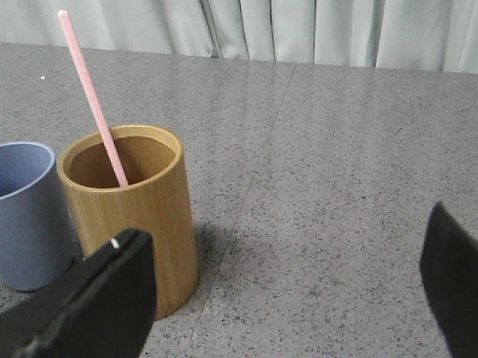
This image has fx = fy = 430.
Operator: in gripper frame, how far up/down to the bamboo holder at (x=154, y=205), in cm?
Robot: down by 6.9 centimeters
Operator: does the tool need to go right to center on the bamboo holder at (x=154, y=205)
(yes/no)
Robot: no
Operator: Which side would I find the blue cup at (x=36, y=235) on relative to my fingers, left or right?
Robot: left
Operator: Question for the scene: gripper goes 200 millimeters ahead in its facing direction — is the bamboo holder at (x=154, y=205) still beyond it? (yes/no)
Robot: no
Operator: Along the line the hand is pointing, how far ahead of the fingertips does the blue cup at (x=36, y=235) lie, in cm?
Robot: ~18.1 centimeters
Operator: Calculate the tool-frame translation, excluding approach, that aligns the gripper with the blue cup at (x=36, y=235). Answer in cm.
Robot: left by 18.5 centimeters / down by 11.2 centimeters
